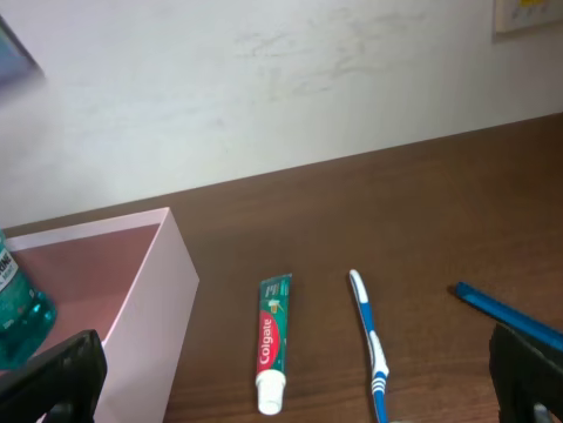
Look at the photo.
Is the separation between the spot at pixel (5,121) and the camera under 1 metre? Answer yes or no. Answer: Yes.
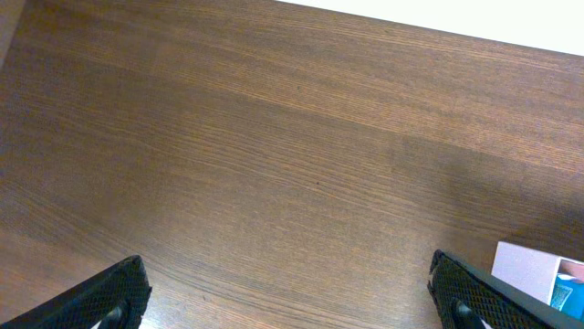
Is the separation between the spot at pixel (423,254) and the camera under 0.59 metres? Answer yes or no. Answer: Yes.
